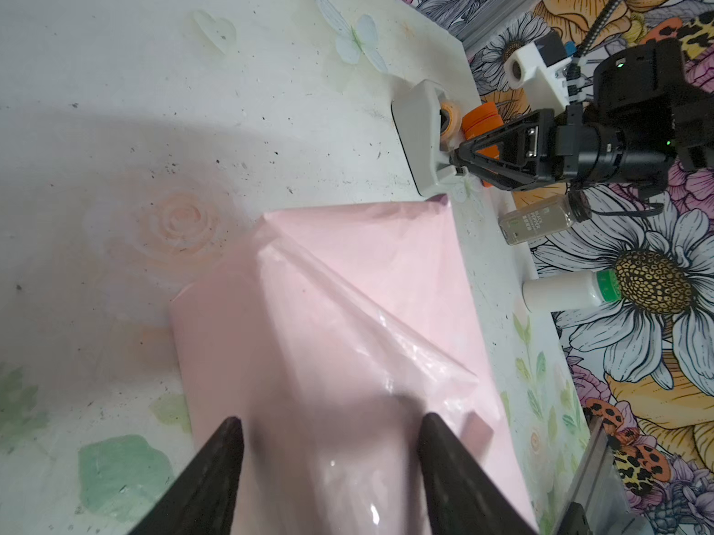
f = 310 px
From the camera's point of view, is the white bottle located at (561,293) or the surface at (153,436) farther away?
The white bottle located at (561,293) is further away.
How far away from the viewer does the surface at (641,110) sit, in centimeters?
Depth: 33.6cm.
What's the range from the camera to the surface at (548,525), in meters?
It's about 0.395m away.
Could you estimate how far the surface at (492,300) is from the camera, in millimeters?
The camera is 435mm from the surface at (492,300).
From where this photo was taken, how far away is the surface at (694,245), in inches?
Depth: 19.7in.
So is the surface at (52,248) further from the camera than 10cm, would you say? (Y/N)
Y
